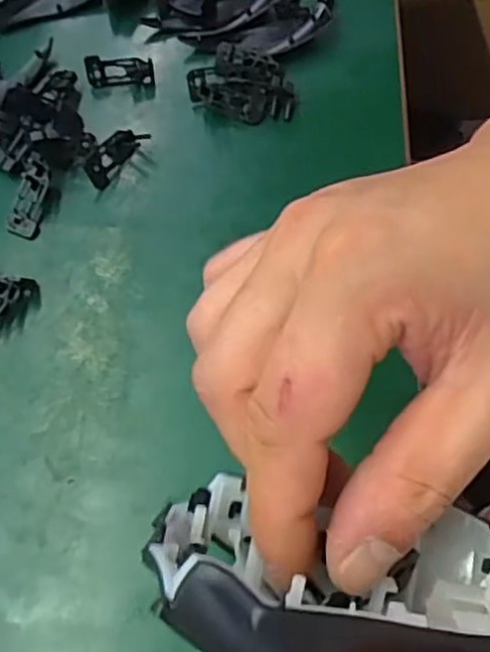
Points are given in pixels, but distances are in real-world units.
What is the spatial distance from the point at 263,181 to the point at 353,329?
10.33 inches

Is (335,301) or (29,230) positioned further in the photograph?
(29,230)

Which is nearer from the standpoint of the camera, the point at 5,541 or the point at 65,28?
the point at 5,541

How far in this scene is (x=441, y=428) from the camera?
18.2cm

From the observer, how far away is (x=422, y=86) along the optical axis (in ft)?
3.317

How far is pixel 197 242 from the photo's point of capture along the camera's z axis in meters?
0.398

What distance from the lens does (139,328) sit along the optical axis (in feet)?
1.223

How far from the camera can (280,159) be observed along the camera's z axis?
423 millimetres

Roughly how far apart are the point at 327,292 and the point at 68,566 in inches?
8.53

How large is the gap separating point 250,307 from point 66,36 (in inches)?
14.60

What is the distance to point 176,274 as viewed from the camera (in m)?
0.387

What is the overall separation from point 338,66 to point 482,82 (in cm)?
66.5

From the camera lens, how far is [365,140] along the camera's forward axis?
0.440m

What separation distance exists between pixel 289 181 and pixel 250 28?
12.4 cm

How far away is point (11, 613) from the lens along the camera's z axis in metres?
0.314

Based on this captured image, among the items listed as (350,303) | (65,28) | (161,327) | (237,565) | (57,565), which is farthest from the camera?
(65,28)

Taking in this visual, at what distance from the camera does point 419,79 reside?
1.004 meters

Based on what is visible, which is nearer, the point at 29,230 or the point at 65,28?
the point at 29,230

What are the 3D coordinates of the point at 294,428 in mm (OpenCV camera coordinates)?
(12, 25, 172)

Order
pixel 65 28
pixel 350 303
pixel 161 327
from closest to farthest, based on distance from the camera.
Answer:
1. pixel 350 303
2. pixel 161 327
3. pixel 65 28

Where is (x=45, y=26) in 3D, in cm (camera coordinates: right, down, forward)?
(-14.0, -21.0, 47.7)

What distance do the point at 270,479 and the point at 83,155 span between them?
29.5 cm

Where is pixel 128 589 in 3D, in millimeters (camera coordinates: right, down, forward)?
(-51, 116, 317)
